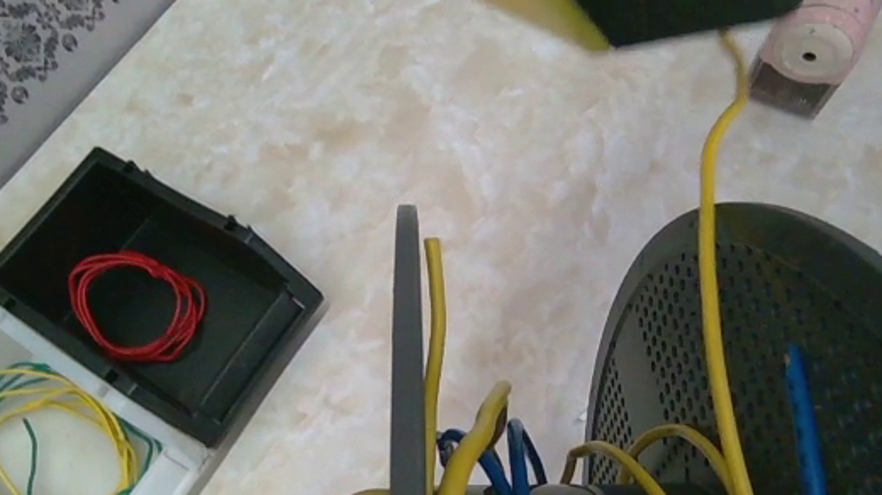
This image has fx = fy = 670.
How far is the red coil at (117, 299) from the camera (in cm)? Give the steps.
True span: about 10.1 cm
Edges: (69, 275), (191, 338)
Span in pixels = sqrt((191 - 69)^2 + (338 - 275)^2) = 137 px
Distance from the camera = focal length * true span / span in pixels = 670 * 10.1 / 137 = 49.4 cm
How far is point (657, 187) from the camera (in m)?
0.480
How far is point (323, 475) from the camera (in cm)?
42.6
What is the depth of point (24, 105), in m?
0.535
